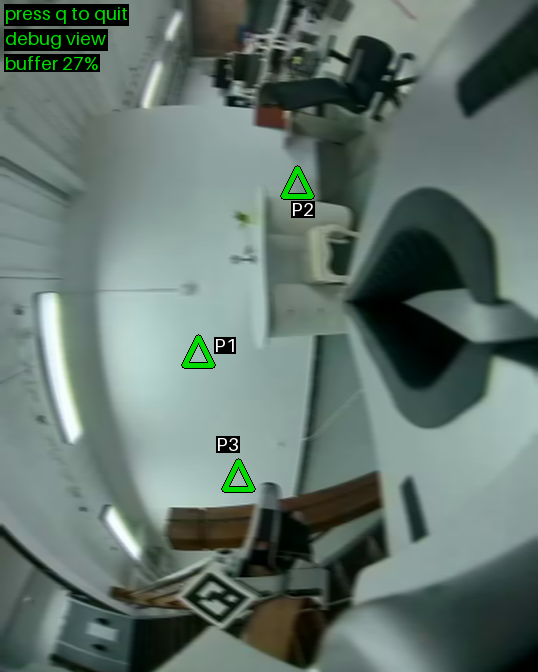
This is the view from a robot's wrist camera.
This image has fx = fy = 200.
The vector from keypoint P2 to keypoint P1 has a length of 6.4 feet.
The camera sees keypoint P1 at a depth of 5.9 feet.
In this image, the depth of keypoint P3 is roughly 7.7 feet.
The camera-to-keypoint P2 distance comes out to 5.4 feet.
